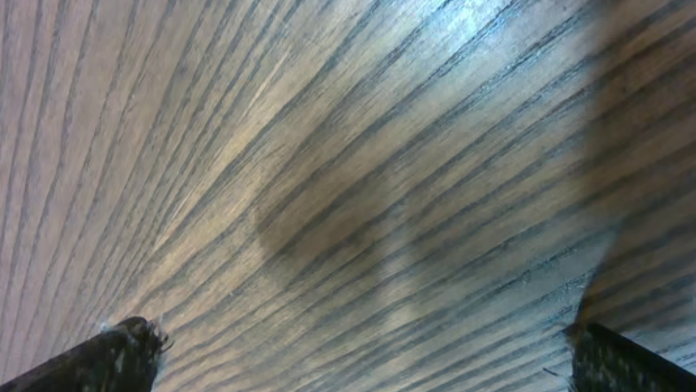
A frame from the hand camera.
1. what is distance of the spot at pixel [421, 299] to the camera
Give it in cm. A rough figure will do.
11
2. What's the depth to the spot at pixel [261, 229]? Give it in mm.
128
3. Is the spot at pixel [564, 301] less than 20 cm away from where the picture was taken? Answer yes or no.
Yes
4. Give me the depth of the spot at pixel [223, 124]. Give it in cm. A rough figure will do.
12
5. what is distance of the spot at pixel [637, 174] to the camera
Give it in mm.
79
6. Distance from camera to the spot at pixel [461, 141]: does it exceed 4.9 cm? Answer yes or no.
Yes
